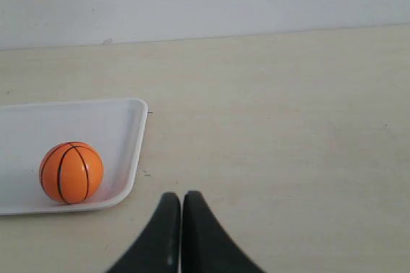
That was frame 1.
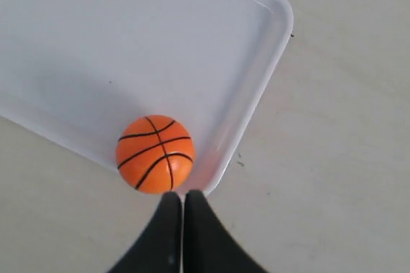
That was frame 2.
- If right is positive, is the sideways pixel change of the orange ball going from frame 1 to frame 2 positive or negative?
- Positive
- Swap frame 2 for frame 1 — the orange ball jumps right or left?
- Left
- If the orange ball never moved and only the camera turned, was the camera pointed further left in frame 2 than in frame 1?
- Yes
